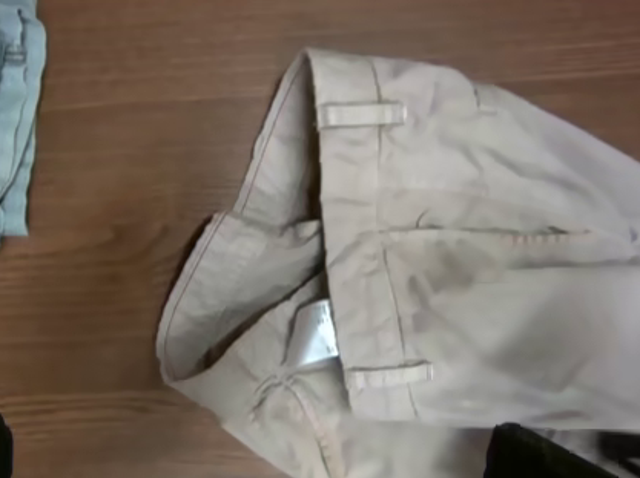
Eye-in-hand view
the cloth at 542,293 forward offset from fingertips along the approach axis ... 20.6 cm.
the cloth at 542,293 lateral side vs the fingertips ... Right.
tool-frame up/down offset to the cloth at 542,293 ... 8.4 cm down.
